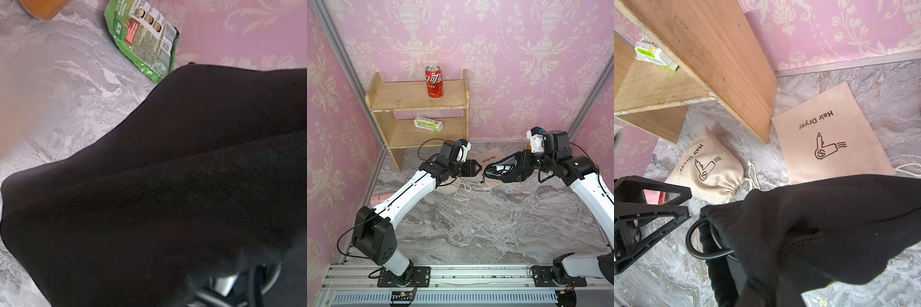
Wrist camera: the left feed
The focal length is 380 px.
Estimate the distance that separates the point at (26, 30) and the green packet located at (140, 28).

Around 8.6 inches, point to point.

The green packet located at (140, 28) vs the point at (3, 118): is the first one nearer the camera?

no

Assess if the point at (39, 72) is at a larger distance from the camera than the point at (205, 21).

no

